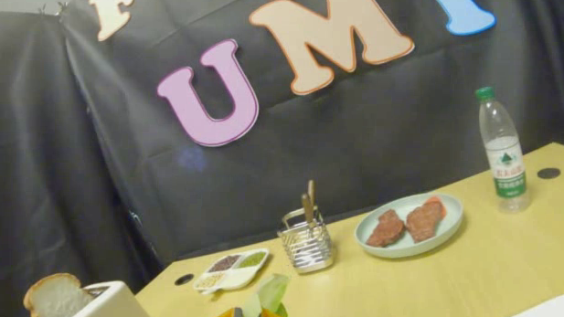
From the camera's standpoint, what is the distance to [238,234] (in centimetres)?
92.7

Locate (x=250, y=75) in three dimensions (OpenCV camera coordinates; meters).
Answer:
(-0.088, -0.281, 0.845)

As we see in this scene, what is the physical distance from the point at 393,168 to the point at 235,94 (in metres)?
0.511

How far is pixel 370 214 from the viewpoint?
607 mm

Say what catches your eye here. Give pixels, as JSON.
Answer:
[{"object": "water bottle", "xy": [502, 150]}, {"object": "leafy greens", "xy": [271, 297]}]

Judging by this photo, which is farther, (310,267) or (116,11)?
(116,11)

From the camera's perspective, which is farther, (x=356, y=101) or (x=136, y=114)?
(x=136, y=114)

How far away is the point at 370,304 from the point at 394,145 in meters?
0.534

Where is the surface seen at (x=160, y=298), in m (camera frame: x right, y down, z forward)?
(-0.275, 0.361, 0.572)

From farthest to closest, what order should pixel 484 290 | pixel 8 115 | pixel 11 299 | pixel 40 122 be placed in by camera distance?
1. pixel 40 122
2. pixel 8 115
3. pixel 11 299
4. pixel 484 290

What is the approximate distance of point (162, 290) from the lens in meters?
0.612

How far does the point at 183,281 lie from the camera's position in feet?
2.101

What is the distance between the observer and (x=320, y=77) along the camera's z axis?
795 millimetres

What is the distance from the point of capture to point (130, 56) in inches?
37.31

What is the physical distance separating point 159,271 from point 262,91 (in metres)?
0.788

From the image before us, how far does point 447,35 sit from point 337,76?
35.8 cm

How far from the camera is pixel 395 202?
62.6 cm

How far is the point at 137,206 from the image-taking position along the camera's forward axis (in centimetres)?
96.1
